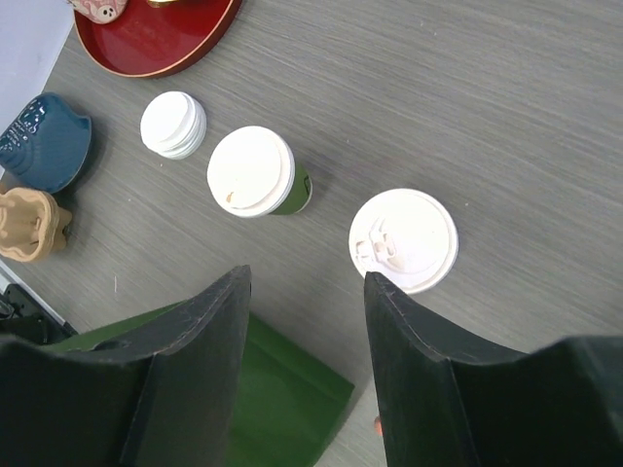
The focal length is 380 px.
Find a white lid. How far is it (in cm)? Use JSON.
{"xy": [403, 237], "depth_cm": 31.7}
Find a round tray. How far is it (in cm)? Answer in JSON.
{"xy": [152, 43], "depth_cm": 56.1}
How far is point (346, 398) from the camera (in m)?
0.429
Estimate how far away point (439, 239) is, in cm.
30.8
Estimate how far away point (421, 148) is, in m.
0.429
